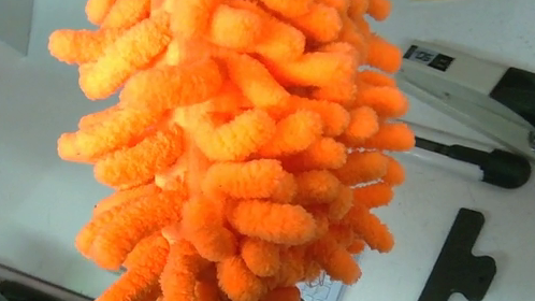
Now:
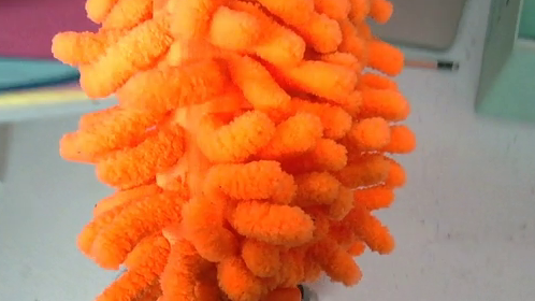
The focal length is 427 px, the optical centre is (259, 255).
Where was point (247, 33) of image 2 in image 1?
moved
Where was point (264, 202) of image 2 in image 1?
moved
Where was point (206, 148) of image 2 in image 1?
moved
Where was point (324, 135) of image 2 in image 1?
moved
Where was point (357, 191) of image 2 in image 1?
moved
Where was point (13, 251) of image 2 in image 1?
hidden
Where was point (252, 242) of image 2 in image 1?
moved
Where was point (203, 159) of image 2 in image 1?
moved
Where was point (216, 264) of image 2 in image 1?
moved
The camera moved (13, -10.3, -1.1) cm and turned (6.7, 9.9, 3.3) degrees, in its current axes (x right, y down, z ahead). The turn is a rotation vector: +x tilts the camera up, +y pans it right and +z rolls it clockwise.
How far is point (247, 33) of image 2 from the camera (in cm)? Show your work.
In image 1: it moved, so can't triangulate
Depth ≈ 8.5 cm
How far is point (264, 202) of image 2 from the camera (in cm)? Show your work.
In image 1: it moved, so can't triangulate
Depth ≈ 9.1 cm
